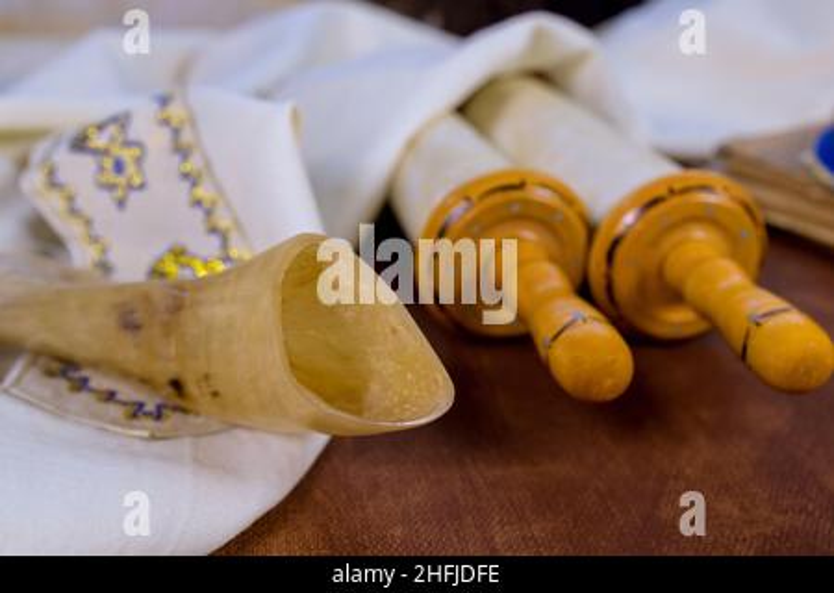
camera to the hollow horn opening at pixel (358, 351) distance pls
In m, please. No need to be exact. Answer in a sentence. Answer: The range from the camera to the hollow horn opening at pixel (358, 351) is 0.39 meters.
